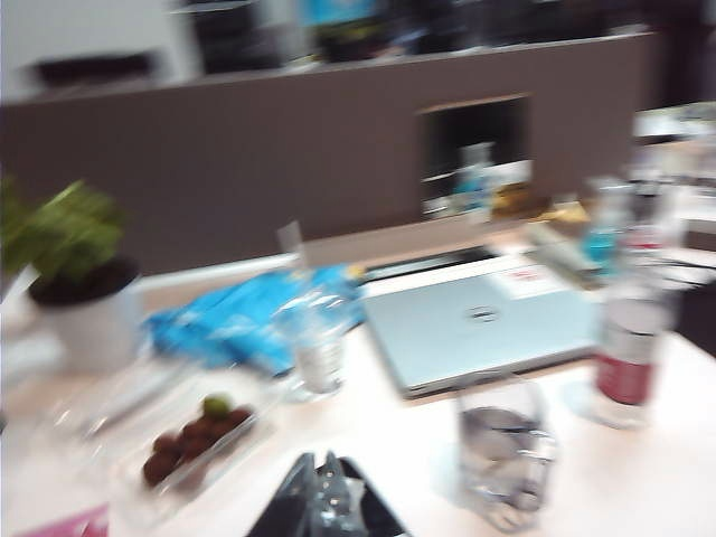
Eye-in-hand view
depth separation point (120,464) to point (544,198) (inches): 21.8
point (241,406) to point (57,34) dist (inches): 108.7
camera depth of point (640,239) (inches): 32.9
